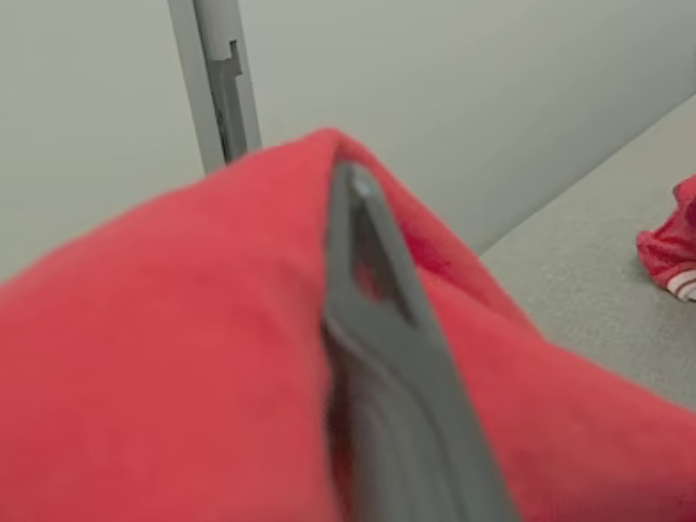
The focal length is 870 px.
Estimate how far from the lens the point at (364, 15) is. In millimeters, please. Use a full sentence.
The camera sees the point at (364, 15) at a depth of 905 millimeters.
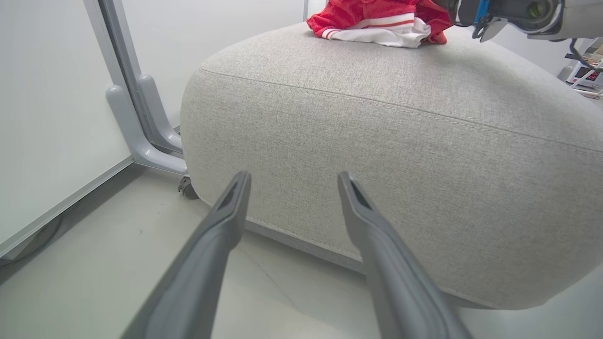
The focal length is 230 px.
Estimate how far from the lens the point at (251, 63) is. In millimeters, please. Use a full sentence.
The camera sees the point at (251, 63) at a depth of 284 millimeters.
